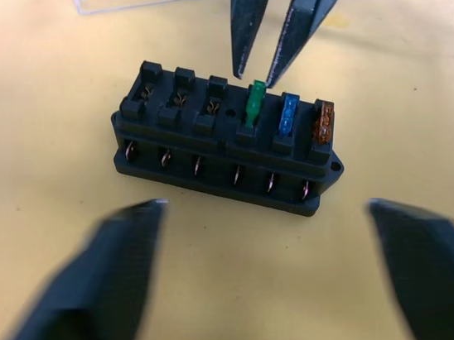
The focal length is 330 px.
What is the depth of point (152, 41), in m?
0.198
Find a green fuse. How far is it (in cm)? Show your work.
Location: (257, 93)
Endpoints: (246, 126), (261, 81)
Size in pixels = √((261 - 246)² + (126 - 81)²) = 47 px
Physical size ≈ 2.0 cm
Depth = focal length · physical size / size in pixels = 330 · 2.0 / 47 = 14.0 cm
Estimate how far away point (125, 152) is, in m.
0.144
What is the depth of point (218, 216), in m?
0.144
